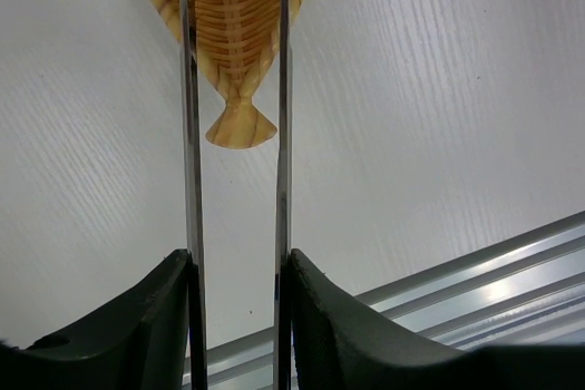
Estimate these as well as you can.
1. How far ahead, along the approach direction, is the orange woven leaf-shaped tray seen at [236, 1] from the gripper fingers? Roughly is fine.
12 cm
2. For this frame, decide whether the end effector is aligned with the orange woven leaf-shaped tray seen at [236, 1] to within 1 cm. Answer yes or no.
No
